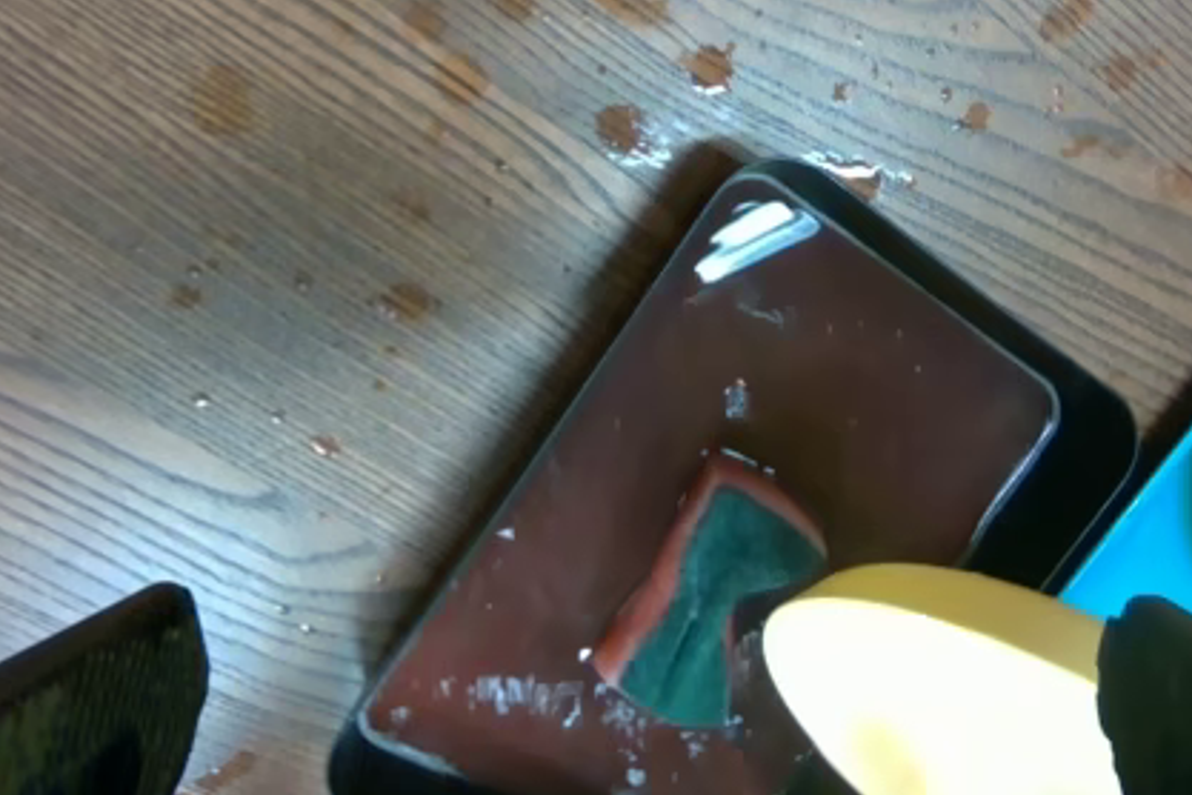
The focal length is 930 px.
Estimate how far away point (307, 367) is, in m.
0.319
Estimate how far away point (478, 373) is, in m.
0.329
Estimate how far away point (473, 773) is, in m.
0.358
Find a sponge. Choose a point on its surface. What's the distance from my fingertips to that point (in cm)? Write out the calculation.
Where the fingertips would meet: at (646, 637), depth ~ 9.5 cm
Sponge: at (710, 593), depth ~ 33.2 cm
Forward = object depth - fingertip depth = 33.2 - 9.5 = 23.7 cm
Right of the fingertips ~ 2.0 cm
Down from the fingertips ~ 6.8 cm
Total distance = sqrt(forward**2 + right**2 + down**2) = sqrt(23.7**2 + 2.0**2 + 6.8**2) = 24.7 cm
